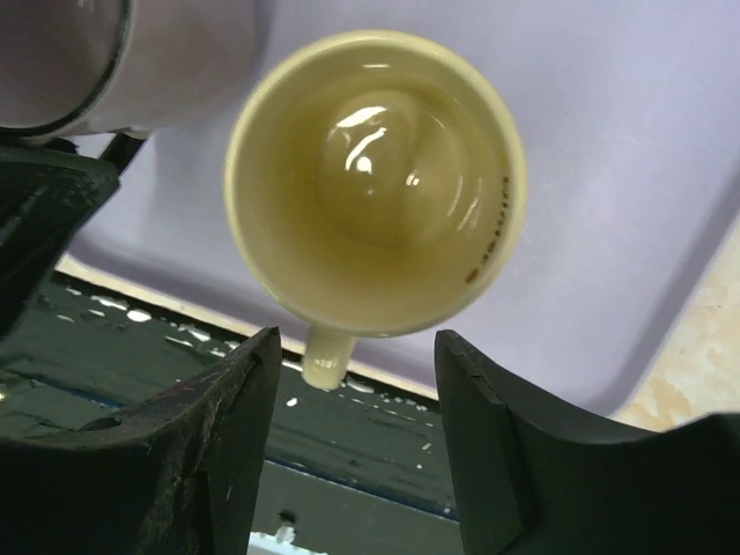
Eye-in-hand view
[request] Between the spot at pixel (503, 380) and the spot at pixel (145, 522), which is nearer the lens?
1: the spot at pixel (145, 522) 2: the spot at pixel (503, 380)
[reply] 1
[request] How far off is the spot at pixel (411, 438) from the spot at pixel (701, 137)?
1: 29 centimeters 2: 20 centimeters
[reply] 2
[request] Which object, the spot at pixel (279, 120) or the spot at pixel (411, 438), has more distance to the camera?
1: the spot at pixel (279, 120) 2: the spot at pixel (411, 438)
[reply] 2
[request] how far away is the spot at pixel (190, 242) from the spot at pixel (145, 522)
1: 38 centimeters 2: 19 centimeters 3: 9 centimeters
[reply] 2
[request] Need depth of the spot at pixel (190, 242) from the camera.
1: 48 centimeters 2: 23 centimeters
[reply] 2
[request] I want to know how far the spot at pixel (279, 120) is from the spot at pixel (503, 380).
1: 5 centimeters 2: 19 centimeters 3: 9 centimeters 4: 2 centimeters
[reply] 3
